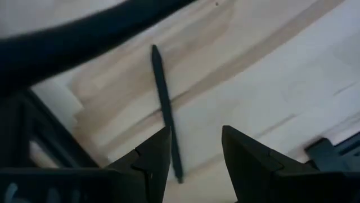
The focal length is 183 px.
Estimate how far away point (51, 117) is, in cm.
18.5
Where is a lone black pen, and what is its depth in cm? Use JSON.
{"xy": [166, 113], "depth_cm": 19.0}
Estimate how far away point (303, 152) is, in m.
0.20
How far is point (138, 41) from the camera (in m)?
0.17
